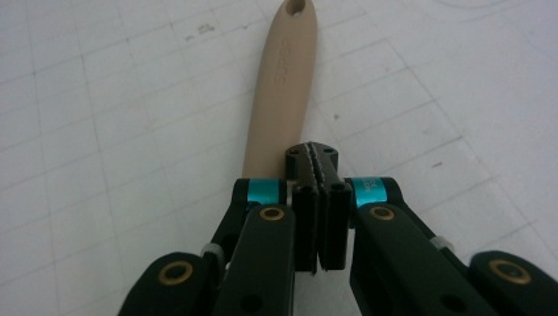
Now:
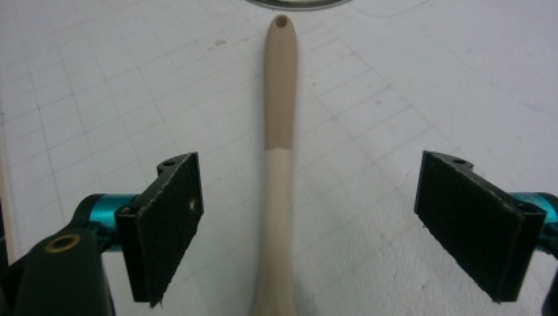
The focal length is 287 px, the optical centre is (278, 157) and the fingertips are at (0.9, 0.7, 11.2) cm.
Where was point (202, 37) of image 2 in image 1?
[180, 17]
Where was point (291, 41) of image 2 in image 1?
[308, 38]
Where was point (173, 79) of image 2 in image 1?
[127, 82]
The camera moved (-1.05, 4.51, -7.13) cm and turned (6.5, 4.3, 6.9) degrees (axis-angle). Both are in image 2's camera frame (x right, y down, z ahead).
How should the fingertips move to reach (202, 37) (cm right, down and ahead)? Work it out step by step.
In image 1: (180, 17)
Lens distortion: small
With the camera's turn undone = (180, 17) rotated by (-6.5, -4.3, -6.9) degrees = (146, 65)
Parallax in x = 146 - 202 = -56 px
Pixels from centre = 146 - 278 = -132 px
Depth = (focal length * move right - pixels from centre * move ahead) / parallax = (287 * (-1.05) - (-132) * (-7.13)) / (-56) = (-301.35 - 941.16) / (-56) = -1242.51 / (-56) = 22.2 cm
Right of the camera ≈ -6.0 cm
Down from the camera ≈ -9.3 cm
Offset = (right, down, depth) - fingertips = (-6.0, -9.3, 22.2) - (0.9, 0.7, 11.2) = (-6.9, -10.0, 11.0) cm
Would closing now pinch that exact spot? no
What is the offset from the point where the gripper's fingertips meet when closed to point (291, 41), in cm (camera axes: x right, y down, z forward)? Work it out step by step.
In image 1: (308, 38)
Lens distortion: small
With the camera's turn undone = (308, 38) rotated by (-6.5, -4.3, -6.9) degrees = (274, 74)
Parallax in y = 74 - 41 = 33 px
Pixels from centre = 74 - 157 = -83 px
Depth = (focal length * move down - pixels from centre * move ahead) / parallax = (287 * 4.51 - (-83) * (-7.13)) / 33 = (1294.37 - 591.79) / 33 = 702.58 / 33 = 21.3 cm
Right of the camera = (x - centre x) * depth / focal length = (291 - 278) * 21.3 / 287 = 1.0 cm
Down from the camera = (y - centre y) * depth / focal length = (41 - 157) * 21.3 / 287 = -8.6 cm
Offset = (right, down, depth) - fingertips = (1.0, -8.6, 21.3) - (0.9, 0.7, 11.2) = (0.1, -9.3, 10.1) cm
Would closing now pinch that exact spot? no
